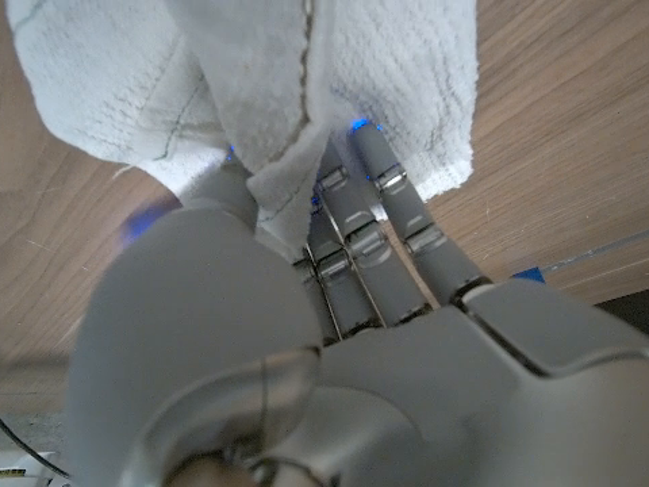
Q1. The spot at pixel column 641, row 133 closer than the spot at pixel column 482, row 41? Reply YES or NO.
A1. NO

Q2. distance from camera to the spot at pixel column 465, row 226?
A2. 243 mm

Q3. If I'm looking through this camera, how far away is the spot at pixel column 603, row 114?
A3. 168 mm

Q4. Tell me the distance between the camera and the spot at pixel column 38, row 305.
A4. 234 mm

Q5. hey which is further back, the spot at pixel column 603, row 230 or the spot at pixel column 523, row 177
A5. the spot at pixel column 603, row 230

